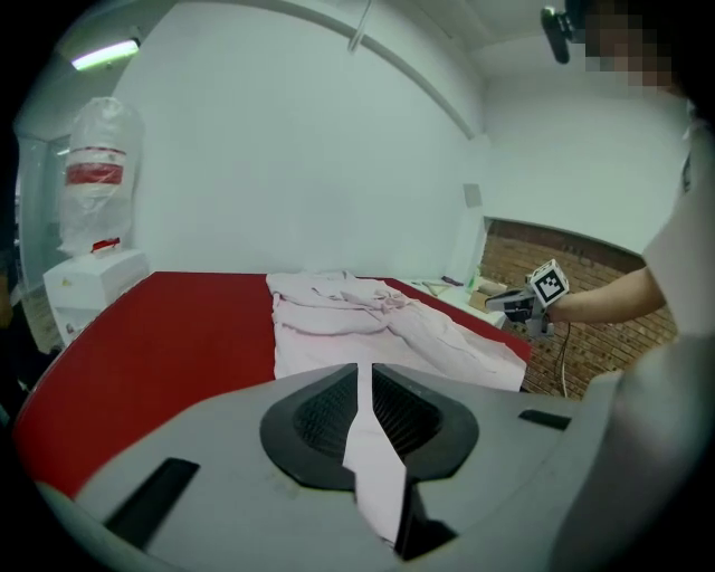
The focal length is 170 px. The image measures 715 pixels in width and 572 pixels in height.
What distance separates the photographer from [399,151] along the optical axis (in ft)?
2.602

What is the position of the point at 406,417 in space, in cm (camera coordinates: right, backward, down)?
(2.2, -6.9, 6.6)

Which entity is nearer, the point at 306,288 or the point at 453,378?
the point at 453,378

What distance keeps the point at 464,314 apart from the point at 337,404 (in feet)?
2.303

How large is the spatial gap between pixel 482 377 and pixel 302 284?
55.6cm

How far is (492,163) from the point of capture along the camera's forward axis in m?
1.076

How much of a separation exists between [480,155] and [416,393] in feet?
6.069

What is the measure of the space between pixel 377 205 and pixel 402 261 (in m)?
0.401

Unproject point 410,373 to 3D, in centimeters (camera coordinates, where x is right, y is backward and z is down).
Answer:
(2.9, -9.2, 5.4)

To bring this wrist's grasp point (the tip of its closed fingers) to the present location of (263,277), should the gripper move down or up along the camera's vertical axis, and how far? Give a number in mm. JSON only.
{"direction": "up", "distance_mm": 75}

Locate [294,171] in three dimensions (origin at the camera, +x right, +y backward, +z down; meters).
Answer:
(-0.269, -0.573, -0.445)

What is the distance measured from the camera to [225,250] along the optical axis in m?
0.526

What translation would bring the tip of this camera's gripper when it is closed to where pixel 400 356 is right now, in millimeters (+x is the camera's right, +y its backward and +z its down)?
(67, -199, 90)

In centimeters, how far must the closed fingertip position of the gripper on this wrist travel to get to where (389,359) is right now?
21.2

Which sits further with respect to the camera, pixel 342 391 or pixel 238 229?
pixel 238 229

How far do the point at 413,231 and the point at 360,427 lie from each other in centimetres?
106.5

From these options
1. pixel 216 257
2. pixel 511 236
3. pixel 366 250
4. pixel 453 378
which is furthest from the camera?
pixel 511 236

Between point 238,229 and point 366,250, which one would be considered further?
point 366,250

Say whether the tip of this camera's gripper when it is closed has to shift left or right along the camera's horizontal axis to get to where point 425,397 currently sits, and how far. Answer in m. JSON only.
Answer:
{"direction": "right", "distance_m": 0.020}

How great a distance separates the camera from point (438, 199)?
3.565 ft

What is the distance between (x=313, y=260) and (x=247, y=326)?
0.479 meters

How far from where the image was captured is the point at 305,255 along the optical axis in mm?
714

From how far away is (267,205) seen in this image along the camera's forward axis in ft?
1.851

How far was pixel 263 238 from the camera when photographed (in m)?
0.595

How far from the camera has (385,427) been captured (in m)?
0.085

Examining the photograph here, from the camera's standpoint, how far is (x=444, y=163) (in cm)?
101.6

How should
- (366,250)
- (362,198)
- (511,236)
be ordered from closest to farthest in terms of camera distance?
(362,198)
(366,250)
(511,236)
